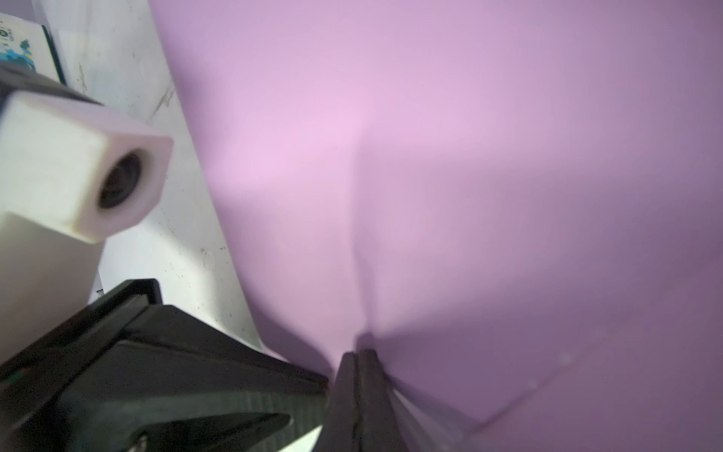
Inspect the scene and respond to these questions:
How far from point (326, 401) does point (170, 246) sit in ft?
0.561

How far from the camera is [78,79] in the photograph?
263 millimetres

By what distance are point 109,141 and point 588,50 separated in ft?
0.345

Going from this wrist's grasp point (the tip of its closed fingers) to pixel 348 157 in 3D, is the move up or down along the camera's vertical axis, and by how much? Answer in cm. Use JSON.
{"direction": "up", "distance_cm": 6.5}

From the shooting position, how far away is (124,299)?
0.384 ft

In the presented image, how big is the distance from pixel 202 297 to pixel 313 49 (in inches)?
7.05

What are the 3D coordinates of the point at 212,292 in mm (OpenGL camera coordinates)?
(-95, -45, -168)

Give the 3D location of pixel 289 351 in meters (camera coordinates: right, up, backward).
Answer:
(-0.032, -0.058, -0.120)

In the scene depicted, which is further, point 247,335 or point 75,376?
point 247,335

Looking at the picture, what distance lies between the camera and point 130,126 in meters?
0.072

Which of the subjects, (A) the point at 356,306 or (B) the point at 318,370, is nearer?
(A) the point at 356,306

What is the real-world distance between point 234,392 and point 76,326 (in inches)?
2.63

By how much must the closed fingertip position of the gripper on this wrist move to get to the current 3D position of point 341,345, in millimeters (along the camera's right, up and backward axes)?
(-5, 4, -6)

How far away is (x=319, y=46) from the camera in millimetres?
61

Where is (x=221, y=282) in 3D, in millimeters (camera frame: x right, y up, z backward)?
(-83, -36, -157)

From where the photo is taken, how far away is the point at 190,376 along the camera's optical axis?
8.5 cm

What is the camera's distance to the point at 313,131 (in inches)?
2.66

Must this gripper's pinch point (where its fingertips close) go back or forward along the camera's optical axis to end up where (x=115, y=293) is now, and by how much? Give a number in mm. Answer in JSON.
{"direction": "forward", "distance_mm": 20}

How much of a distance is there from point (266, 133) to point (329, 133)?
0.076ft

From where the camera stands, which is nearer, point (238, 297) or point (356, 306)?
point (356, 306)

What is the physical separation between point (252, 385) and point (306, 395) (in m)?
0.020

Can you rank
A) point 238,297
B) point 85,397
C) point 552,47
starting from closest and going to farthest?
point 552,47
point 85,397
point 238,297

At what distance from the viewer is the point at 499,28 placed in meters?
0.046

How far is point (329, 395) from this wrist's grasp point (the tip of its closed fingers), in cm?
1.9

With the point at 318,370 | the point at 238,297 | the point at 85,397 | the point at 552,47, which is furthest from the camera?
the point at 238,297

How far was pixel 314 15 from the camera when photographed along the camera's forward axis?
60 millimetres

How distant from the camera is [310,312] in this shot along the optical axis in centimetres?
10.5
